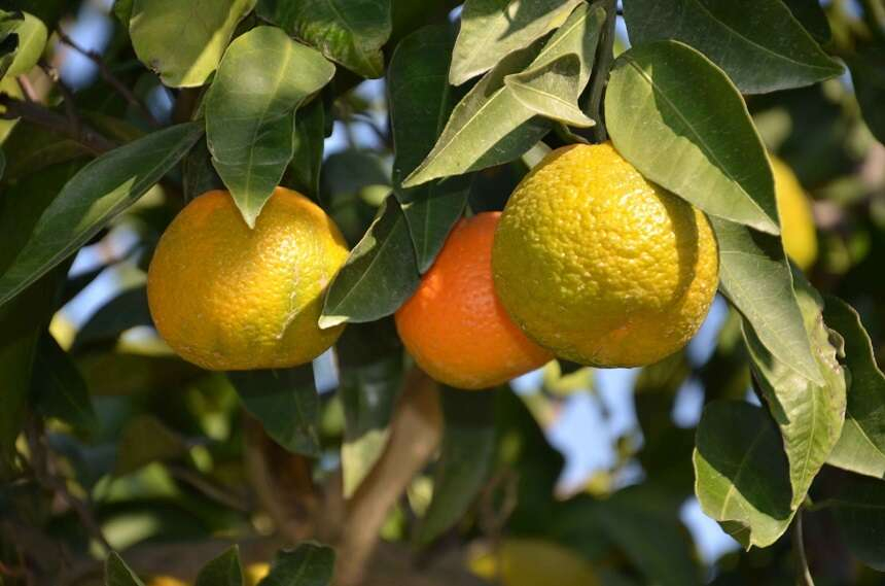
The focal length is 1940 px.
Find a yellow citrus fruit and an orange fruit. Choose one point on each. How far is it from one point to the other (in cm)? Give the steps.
Yellow citrus fruit: at (603, 261), depth ≈ 59.9 cm
Orange fruit: at (246, 282), depth ≈ 65.5 cm
Gap in the image plane ≈ 11.6 cm
Depth gap = 65.5 − 59.9 = 5.6 cm
Straight-line distance = √(gap in the image plane² + depth gap²) = √(11.6² + 5.6²) = 12.9 cm
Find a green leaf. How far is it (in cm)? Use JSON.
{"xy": [420, 137], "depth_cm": 67.7}
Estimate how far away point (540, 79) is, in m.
0.607
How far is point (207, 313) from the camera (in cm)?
65.4
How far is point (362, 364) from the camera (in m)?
0.825
